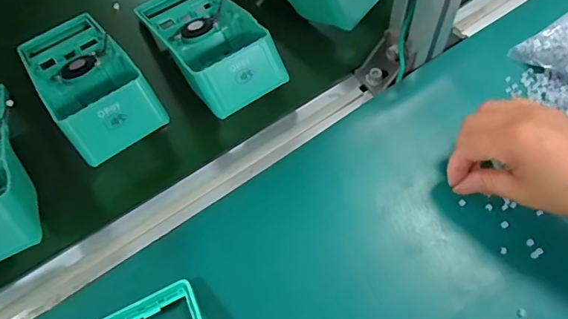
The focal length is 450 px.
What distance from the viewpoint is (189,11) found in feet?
1.56

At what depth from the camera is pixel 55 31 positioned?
47.5 centimetres

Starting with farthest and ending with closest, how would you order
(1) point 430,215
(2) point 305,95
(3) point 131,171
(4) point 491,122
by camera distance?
(2) point 305,95 → (3) point 131,171 → (1) point 430,215 → (4) point 491,122

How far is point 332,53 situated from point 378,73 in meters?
0.06

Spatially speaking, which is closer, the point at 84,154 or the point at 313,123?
the point at 84,154

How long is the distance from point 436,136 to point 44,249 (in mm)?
351

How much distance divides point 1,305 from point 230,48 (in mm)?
293

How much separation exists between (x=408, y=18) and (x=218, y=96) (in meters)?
0.18

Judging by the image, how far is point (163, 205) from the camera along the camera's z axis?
387mm

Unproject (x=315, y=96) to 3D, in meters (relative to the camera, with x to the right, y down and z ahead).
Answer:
(0.031, -0.062, 0.436)

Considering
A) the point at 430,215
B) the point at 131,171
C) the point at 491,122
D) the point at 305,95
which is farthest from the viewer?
the point at 305,95

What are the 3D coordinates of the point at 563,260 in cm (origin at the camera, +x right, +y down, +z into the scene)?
(21.6, 7.8, 34.0)

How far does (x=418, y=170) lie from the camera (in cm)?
38.6

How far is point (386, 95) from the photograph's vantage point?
0.42 meters

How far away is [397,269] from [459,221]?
65mm

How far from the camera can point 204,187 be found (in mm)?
392

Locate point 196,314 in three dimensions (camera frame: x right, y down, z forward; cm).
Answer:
(-6.1, 10.9, 32.0)

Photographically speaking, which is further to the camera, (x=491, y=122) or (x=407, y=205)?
(x=407, y=205)

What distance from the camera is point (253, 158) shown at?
40.6 centimetres

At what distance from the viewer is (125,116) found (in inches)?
15.25

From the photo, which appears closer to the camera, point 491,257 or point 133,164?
point 491,257

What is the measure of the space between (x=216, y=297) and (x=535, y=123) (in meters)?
0.26

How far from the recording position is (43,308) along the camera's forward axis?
0.35 m
